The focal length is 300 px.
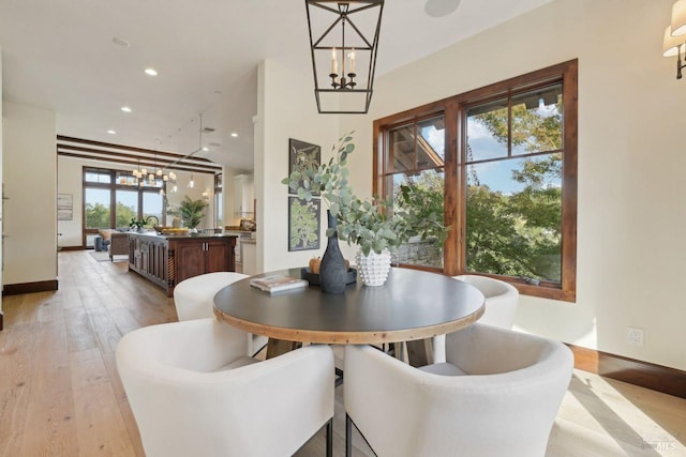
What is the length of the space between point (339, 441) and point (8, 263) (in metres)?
5.65

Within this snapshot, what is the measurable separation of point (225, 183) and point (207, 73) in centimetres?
670

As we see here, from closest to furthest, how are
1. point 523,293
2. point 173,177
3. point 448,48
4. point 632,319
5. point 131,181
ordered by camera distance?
point 632,319 < point 523,293 < point 448,48 < point 173,177 < point 131,181

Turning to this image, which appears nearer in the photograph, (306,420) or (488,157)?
(306,420)

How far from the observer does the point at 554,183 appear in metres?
2.48

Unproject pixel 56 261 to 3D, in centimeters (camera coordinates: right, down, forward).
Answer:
(-457, 53, 475)

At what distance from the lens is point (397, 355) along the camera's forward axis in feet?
4.79

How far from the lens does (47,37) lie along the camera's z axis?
2.91m

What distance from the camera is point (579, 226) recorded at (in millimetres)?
2289

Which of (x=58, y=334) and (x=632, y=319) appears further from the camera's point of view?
(x=58, y=334)

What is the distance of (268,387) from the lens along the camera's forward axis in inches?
33.2

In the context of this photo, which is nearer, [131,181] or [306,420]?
[306,420]

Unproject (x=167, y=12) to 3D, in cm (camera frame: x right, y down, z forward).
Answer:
(-150, -185, 255)

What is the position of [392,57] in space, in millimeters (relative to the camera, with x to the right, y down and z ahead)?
(547, -1881, 3270)

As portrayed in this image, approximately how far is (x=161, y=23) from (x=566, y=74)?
3.47 meters

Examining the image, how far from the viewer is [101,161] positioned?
10078 mm

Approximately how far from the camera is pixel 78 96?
429cm

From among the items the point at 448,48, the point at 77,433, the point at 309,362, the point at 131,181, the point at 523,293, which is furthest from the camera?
the point at 131,181

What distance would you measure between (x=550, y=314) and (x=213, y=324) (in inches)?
100

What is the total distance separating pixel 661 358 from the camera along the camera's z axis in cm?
197

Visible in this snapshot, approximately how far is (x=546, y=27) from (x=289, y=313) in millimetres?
3037

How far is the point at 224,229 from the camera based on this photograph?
970 centimetres

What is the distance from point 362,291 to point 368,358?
1.76ft
